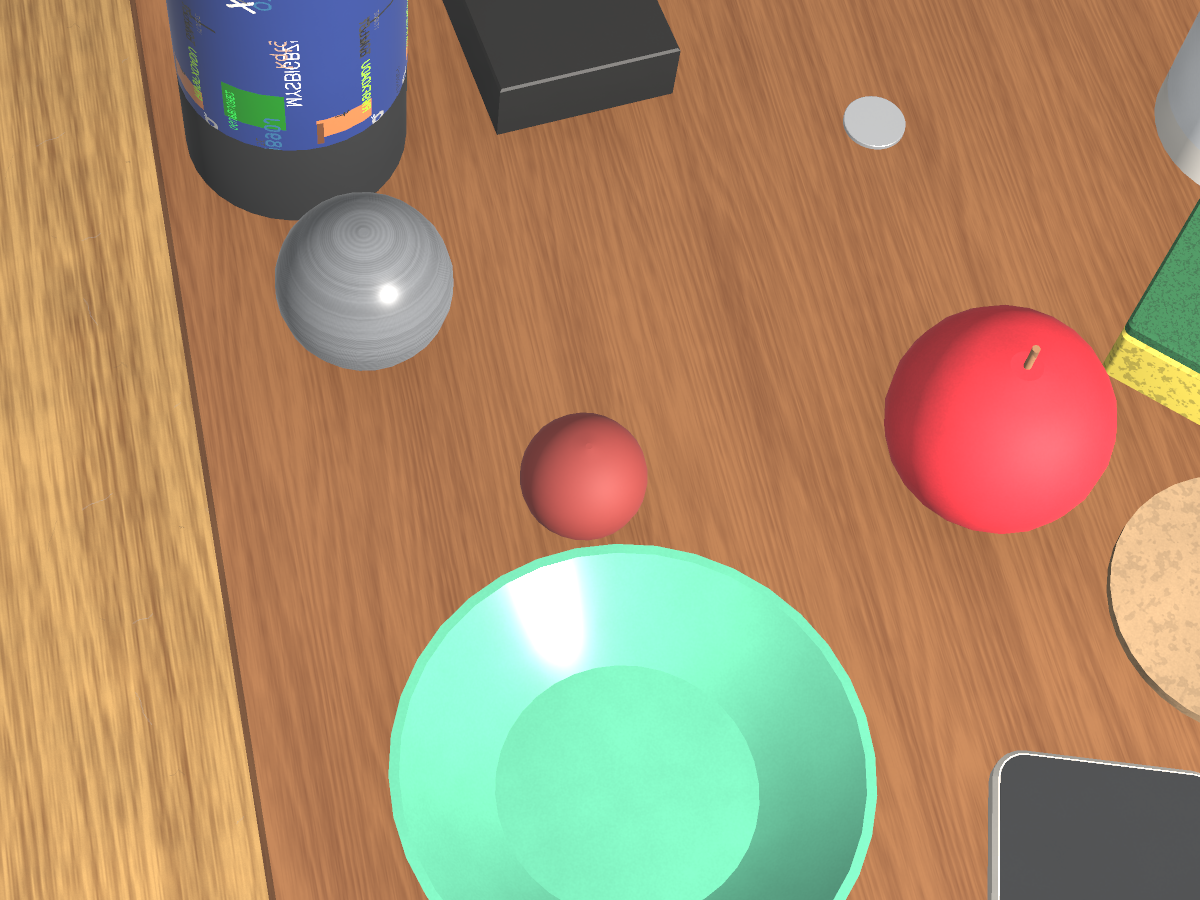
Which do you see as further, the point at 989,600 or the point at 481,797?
the point at 989,600

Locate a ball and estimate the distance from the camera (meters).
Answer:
(364,281), 0.647 meters

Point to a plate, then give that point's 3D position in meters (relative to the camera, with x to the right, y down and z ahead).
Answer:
(631, 740), at (0.009, 0.087, 0.635)

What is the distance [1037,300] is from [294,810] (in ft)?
1.007

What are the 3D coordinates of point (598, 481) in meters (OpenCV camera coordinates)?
(0.000, 0.010, 0.639)

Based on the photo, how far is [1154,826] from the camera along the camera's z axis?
2.076 feet

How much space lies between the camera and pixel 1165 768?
643 millimetres

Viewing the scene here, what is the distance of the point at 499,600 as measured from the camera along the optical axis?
633 mm

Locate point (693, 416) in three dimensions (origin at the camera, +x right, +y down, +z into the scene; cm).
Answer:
(3.1, -1.1, 69.5)

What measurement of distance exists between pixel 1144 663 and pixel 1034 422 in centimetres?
9.1

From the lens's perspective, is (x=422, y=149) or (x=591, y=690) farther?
(x=422, y=149)

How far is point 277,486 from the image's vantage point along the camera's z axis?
26.36 inches

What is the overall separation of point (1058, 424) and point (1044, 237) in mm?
129

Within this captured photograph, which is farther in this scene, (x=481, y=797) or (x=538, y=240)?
(x=538, y=240)

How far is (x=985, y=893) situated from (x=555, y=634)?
149mm

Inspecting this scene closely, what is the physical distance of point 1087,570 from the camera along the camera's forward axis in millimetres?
681

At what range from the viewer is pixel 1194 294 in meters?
0.696

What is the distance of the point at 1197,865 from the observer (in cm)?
62.8

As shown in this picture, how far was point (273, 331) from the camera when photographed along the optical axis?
69.6 cm
